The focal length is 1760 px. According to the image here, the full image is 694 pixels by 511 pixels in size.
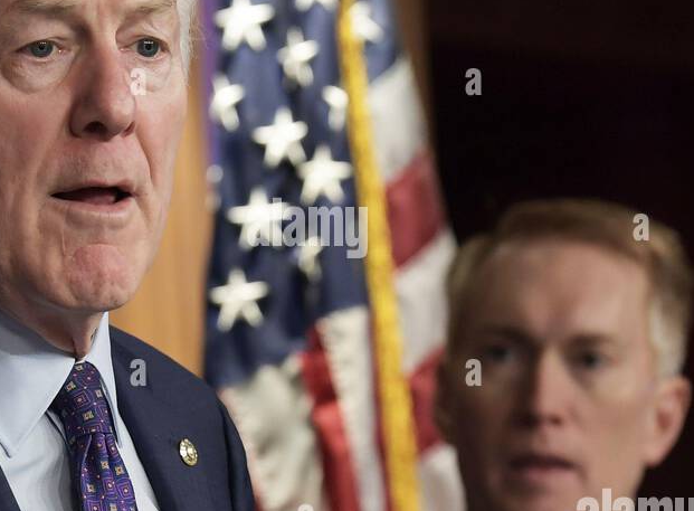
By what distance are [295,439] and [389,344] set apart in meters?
0.28

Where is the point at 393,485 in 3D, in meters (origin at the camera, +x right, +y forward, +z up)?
(0.10, 3.66, -0.48)

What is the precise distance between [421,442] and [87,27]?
1.86m

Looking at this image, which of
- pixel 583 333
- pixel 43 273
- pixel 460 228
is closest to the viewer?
pixel 43 273

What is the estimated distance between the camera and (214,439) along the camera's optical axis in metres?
2.18

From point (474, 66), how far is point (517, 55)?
0.43ft

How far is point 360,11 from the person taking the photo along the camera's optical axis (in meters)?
3.81

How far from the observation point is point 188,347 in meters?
3.73

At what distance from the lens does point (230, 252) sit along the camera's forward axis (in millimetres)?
3660

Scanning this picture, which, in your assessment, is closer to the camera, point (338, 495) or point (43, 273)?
point (43, 273)

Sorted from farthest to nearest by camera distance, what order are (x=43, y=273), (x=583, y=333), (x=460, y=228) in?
(x=460, y=228), (x=583, y=333), (x=43, y=273)

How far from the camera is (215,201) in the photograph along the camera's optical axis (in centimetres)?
366

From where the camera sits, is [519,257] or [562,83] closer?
[519,257]

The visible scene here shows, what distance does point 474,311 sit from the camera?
3.49 meters

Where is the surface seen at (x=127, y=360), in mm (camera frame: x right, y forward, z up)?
(-270, 2159, -129)

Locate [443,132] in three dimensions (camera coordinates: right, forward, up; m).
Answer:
(0.24, 4.45, 0.31)

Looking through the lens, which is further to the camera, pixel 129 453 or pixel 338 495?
pixel 338 495

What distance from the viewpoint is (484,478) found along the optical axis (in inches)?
134

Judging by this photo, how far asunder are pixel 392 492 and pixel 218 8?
1.08 m

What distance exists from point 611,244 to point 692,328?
1.12 m

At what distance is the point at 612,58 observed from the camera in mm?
4571

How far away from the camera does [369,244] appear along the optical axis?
3718mm

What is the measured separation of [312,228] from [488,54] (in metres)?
0.96
